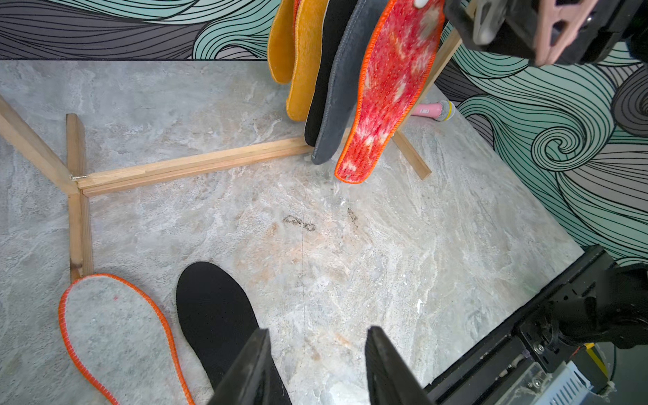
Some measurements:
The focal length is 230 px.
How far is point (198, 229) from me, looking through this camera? 0.34 meters
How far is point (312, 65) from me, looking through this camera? 0.35 meters
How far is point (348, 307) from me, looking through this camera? 0.34 meters
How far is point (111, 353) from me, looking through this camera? 0.24 meters
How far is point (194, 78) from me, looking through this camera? 0.49 meters
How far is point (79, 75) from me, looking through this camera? 0.41 meters
